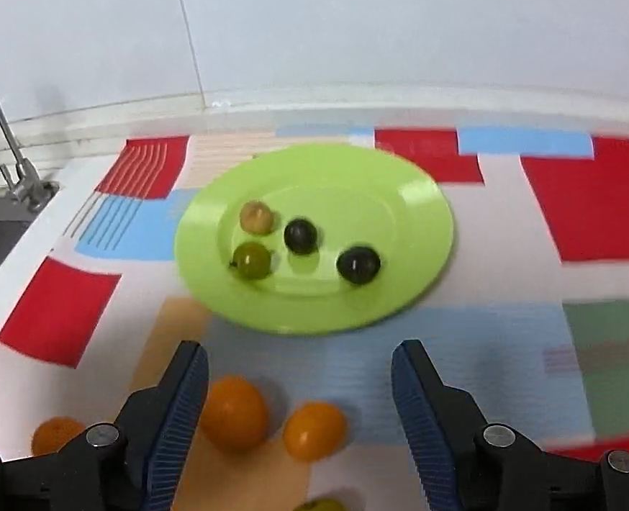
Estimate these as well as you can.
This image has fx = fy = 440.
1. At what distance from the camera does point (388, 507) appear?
20.3 cm
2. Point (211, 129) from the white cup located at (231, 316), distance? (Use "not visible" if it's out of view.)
not visible
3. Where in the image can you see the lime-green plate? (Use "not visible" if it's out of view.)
(365, 196)
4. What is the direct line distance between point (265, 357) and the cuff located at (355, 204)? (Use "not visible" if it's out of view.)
not visible
